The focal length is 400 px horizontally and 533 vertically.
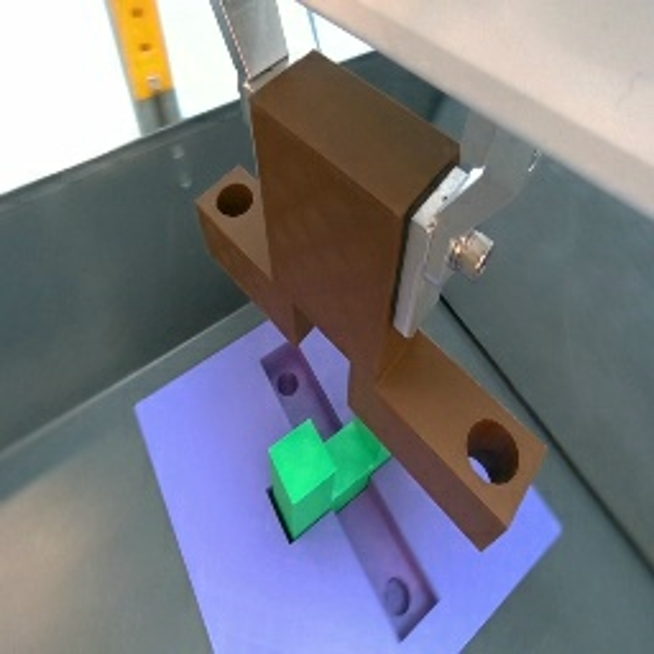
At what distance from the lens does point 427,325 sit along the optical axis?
1.384 feet

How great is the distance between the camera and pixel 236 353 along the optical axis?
331 mm

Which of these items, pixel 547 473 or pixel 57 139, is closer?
pixel 57 139

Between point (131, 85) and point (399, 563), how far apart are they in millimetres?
359

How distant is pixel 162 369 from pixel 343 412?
184 millimetres

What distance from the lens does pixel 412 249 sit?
0.109 meters

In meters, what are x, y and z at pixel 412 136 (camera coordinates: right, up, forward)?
(0.027, 0.041, 0.114)

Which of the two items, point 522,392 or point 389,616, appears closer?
point 389,616

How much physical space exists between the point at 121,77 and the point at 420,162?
325 mm

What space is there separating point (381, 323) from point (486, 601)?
205 mm

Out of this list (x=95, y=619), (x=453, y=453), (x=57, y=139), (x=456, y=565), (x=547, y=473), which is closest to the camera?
(x=453, y=453)

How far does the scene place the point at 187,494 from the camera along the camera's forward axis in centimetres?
27.7

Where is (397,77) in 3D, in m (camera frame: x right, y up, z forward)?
(0.078, 0.187, 0.398)

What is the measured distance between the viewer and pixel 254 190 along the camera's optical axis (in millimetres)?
209

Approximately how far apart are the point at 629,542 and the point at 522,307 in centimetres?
17.1

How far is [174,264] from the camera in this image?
360 millimetres

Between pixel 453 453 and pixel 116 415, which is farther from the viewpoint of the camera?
pixel 116 415

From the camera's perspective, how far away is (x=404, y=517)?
0.278 m

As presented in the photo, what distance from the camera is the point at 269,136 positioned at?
126 millimetres

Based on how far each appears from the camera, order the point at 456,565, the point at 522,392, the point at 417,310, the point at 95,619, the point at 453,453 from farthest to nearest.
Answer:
the point at 522,392
the point at 95,619
the point at 456,565
the point at 453,453
the point at 417,310

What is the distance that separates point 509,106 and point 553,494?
35.6 centimetres

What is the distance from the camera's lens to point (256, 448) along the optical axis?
0.295 m

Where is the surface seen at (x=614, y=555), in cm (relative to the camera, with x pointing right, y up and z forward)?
(24.4, -14.2, 32.7)
